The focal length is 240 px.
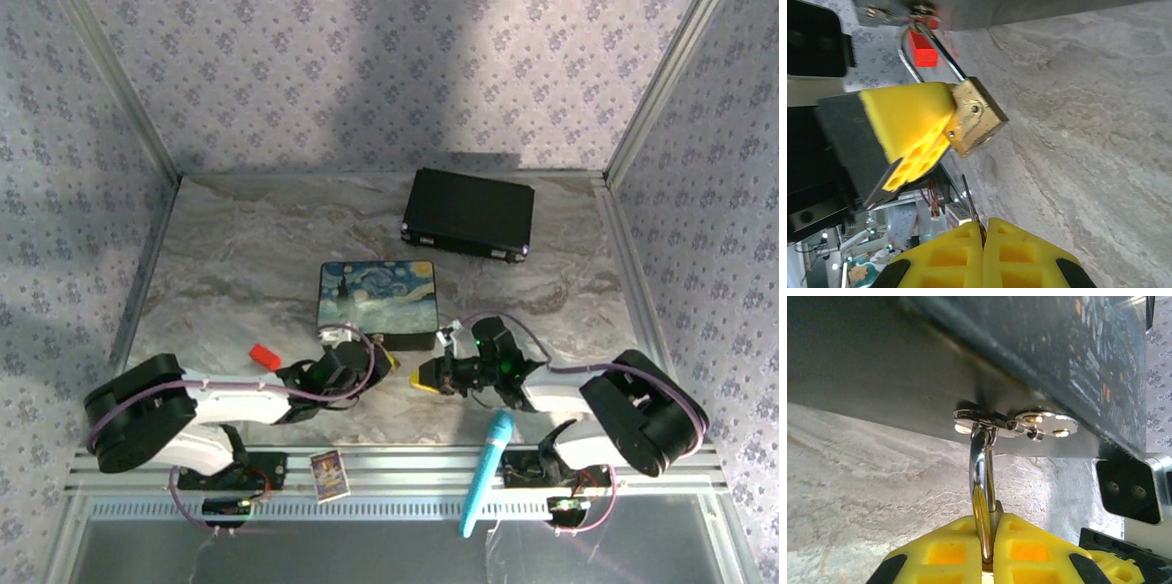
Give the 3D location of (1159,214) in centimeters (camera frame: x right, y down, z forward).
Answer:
(6.4, 2.6, 8.4)

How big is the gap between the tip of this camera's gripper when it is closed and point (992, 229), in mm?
13

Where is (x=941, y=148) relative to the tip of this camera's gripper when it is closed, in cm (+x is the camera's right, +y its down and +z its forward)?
(-2.0, -3.3, 2.0)

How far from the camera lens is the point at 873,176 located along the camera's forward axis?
91mm

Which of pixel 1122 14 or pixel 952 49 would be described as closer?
pixel 1122 14

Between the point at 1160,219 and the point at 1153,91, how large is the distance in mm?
46

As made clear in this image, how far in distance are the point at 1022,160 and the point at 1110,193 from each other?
6.9 cm

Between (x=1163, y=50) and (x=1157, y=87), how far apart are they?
0.01 m

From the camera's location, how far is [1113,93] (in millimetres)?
94

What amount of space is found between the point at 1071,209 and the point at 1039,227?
38 mm

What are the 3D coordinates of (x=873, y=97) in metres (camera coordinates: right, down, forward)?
(-0.039, -0.017, 0.086)

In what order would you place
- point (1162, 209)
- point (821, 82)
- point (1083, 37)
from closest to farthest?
point (1162, 209) < point (1083, 37) < point (821, 82)

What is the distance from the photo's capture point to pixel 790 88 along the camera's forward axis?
0.402 ft

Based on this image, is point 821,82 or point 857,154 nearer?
point 857,154

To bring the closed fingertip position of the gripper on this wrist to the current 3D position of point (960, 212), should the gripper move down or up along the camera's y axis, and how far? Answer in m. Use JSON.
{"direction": "down", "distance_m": 0.052}

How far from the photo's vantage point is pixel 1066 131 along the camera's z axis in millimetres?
121

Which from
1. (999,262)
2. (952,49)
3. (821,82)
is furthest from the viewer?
(952,49)

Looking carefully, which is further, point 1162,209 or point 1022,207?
point 1022,207

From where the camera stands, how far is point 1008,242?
2.85 inches

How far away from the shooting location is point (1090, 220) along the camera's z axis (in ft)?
0.37

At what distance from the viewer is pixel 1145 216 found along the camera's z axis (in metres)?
0.09

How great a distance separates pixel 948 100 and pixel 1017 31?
8.4cm

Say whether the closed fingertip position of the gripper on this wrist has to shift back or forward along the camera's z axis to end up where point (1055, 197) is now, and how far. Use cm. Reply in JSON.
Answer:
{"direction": "forward", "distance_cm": 4.2}

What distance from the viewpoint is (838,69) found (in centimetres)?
14.4

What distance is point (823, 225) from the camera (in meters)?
0.11

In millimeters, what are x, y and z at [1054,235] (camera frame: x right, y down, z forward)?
(44, 56, 141)

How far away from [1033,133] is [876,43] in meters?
0.58
